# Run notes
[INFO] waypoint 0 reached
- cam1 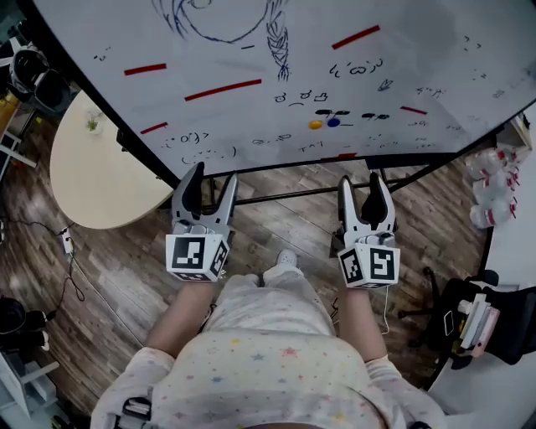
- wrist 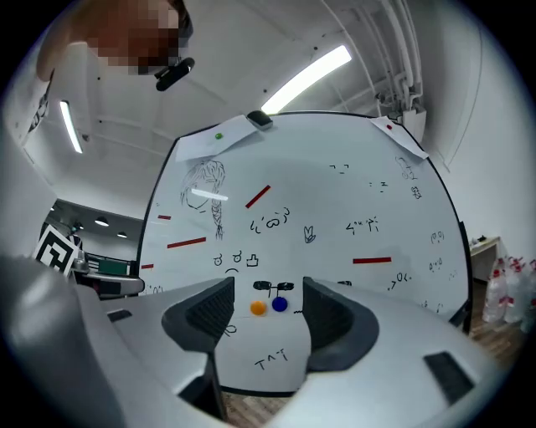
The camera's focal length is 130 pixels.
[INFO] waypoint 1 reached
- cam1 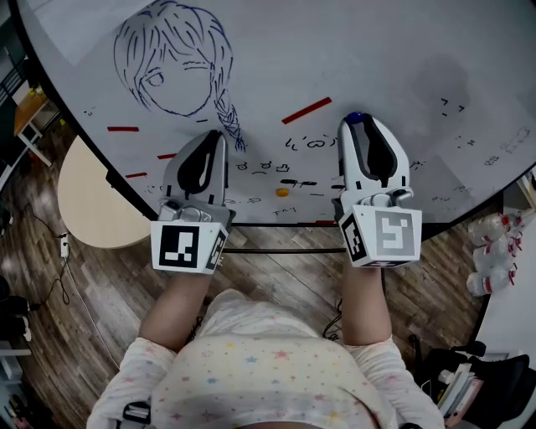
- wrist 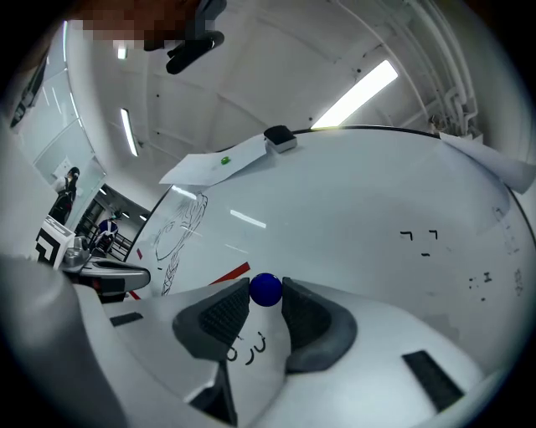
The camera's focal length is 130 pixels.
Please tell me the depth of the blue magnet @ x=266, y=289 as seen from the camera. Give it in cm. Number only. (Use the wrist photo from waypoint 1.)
10.1
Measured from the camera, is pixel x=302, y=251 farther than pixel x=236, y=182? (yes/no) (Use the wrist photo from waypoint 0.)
no
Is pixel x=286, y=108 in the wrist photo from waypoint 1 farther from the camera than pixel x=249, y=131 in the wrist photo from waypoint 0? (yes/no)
yes
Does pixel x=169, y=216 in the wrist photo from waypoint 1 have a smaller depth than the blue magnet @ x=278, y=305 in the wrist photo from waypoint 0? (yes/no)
no
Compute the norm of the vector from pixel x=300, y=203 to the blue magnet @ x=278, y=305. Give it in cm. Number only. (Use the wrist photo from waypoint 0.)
22.1
